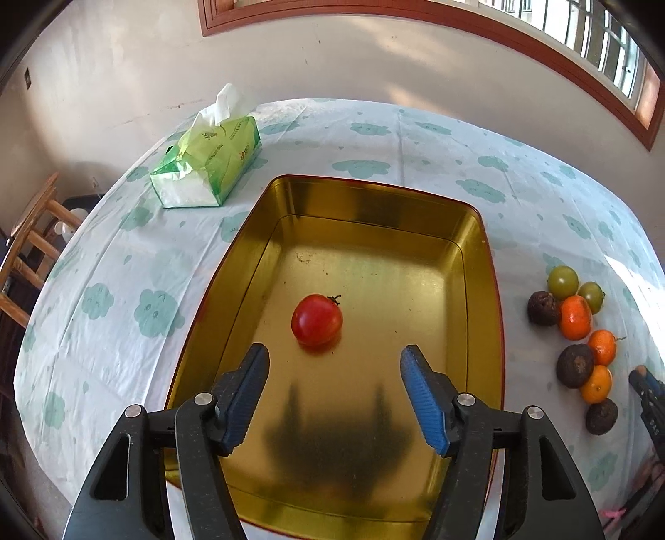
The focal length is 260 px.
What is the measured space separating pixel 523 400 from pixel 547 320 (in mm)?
73

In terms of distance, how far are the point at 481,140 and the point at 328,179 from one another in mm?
365

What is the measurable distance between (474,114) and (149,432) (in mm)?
823

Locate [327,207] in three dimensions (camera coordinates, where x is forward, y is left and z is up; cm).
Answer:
(21.5, 0.5, 6.4)

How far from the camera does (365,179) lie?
27.4 centimetres

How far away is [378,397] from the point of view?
0.15 meters

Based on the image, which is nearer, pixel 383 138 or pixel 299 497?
pixel 299 497

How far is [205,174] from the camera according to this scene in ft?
0.73

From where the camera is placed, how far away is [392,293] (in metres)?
0.20

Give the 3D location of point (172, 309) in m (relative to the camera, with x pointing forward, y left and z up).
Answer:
(0.189, 0.139, -0.024)

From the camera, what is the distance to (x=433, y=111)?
0.55 meters

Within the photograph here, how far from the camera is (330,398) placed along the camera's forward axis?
154mm

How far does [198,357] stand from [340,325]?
3.63 inches

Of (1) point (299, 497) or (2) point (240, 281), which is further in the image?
(2) point (240, 281)

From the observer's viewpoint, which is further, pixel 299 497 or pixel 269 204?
pixel 269 204

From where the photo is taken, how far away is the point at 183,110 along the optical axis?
671 millimetres

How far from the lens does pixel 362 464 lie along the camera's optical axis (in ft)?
0.43

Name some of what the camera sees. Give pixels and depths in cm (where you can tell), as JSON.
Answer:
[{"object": "wooden chair", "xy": [29, 245]}, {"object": "green tissue pack", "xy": [207, 164], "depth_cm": 22.3}, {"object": "red tomato", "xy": [316, 318], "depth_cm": 15.6}, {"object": "gold tin", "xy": [369, 207], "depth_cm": 20.6}]
